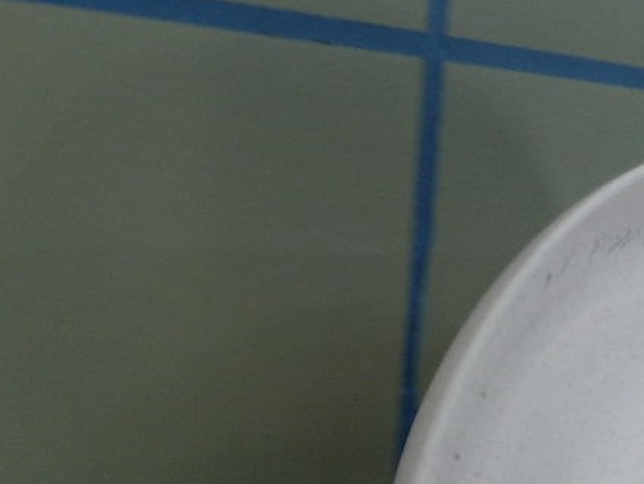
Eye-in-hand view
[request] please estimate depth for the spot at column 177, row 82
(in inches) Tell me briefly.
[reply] Approximately 9.1 inches.
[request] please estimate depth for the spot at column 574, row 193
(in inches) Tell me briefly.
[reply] Approximately 11.8 inches.
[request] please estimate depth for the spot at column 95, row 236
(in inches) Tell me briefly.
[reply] Approximately 8.8 inches.
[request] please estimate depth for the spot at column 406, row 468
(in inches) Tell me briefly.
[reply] Approximately 6.0 inches.
